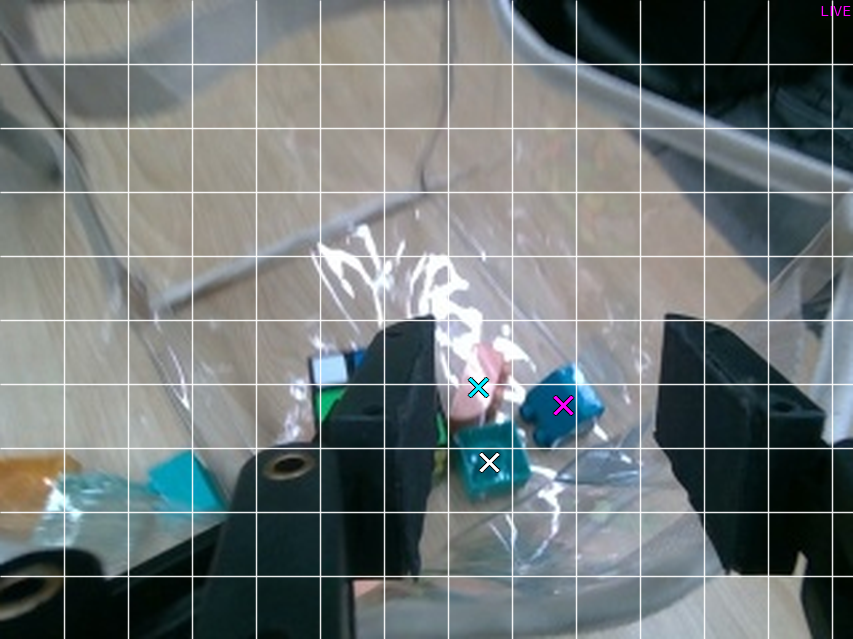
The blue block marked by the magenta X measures 0.041m across.
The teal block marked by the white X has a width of 0.035m.
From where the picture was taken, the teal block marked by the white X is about 0.290m away.
